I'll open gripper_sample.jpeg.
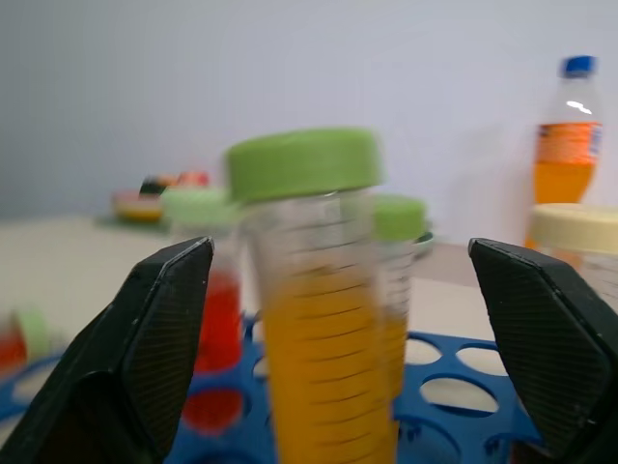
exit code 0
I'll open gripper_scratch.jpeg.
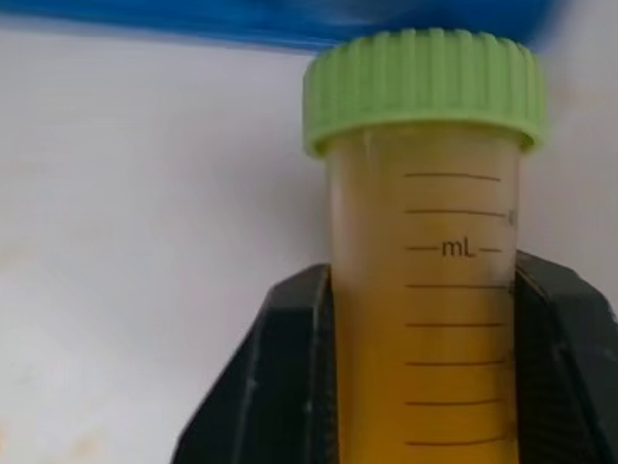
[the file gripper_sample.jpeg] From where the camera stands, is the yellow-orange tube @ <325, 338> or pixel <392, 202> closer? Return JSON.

{"result": "yellow-orange tube @ <325, 338>"}

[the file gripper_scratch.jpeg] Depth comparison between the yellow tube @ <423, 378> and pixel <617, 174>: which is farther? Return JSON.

{"result": "pixel <617, 174>"}

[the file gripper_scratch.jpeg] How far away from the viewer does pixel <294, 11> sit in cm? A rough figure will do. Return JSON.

{"result_cm": 12}

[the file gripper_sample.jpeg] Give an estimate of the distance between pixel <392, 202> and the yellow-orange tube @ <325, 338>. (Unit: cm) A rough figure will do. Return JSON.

{"result_cm": 7}

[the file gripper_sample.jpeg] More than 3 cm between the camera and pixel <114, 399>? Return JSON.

{"result": true}

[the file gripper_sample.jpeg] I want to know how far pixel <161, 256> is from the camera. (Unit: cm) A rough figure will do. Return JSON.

{"result_cm": 8}

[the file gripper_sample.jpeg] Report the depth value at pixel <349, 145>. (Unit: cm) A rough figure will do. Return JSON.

{"result_cm": 9}

